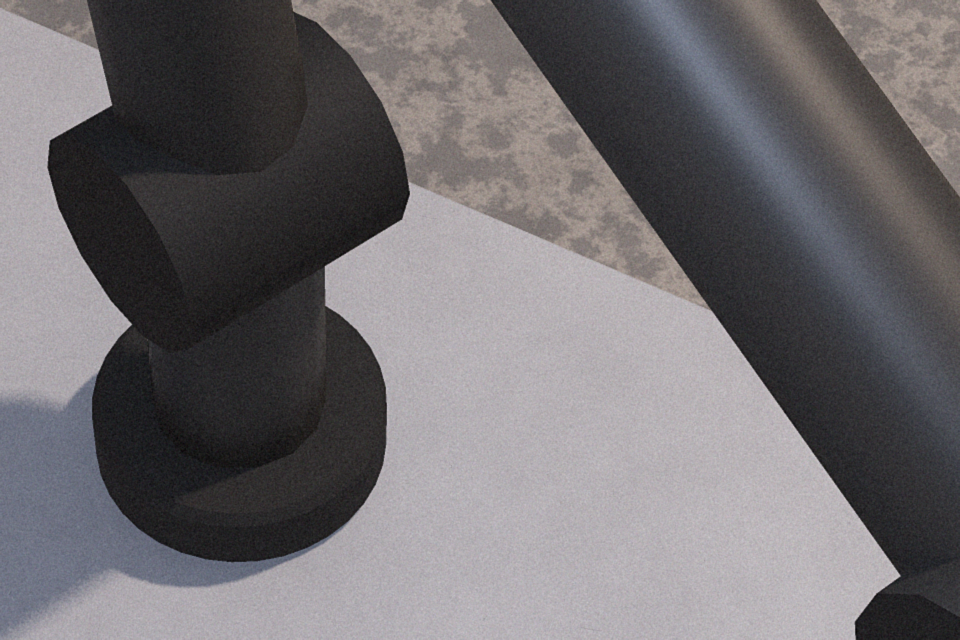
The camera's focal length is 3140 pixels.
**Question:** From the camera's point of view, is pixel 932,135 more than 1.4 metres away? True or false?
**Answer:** True

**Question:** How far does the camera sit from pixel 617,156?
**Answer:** 0.84 metres

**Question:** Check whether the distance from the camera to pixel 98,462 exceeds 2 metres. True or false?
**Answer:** False

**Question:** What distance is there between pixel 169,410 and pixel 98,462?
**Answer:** 0.06 metres

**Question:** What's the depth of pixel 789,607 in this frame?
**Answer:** 1.29 metres

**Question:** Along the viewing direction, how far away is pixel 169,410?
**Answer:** 1.26 metres

